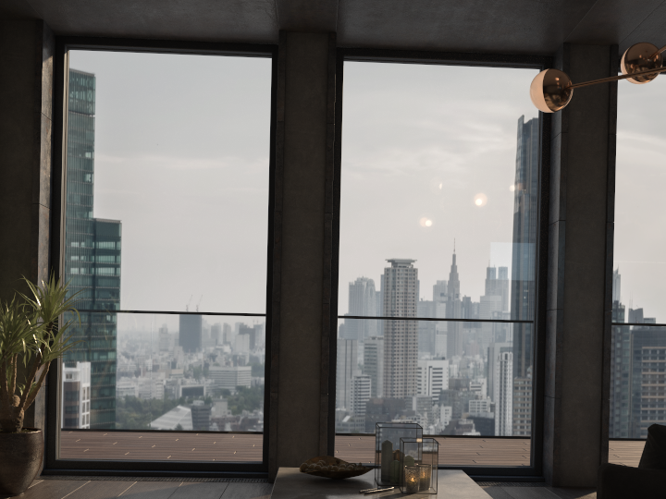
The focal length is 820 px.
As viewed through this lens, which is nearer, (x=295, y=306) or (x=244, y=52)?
(x=295, y=306)

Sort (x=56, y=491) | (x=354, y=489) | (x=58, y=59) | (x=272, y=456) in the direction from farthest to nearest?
(x=58, y=59)
(x=272, y=456)
(x=56, y=491)
(x=354, y=489)

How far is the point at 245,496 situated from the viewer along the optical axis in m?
4.82

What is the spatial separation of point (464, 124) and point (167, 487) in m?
3.21

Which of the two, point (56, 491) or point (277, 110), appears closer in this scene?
point (56, 491)

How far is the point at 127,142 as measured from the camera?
5.82 metres

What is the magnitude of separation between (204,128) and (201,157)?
0.20 metres

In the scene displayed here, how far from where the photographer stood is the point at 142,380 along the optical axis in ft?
18.5

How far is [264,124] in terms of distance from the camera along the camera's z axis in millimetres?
5858

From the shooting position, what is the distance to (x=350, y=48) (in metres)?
5.89

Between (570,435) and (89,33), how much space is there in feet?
14.0

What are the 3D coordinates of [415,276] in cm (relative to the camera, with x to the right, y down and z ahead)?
(58, 19, 576)

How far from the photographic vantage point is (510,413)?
5.67 meters

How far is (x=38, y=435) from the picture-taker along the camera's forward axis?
15.7 ft

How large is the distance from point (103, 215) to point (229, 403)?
1.57m

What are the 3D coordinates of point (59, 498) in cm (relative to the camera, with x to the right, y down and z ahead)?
(-159, 145, 467)

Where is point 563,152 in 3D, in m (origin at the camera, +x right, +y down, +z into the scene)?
(1.56, -0.65, 5.57)

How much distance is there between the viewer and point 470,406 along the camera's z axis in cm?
567

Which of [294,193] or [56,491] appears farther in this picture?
[294,193]

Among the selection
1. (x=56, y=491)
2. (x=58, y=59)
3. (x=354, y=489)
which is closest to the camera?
(x=354, y=489)

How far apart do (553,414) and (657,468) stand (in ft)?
11.9

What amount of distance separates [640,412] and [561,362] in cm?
81

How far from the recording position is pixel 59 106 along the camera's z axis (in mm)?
5799
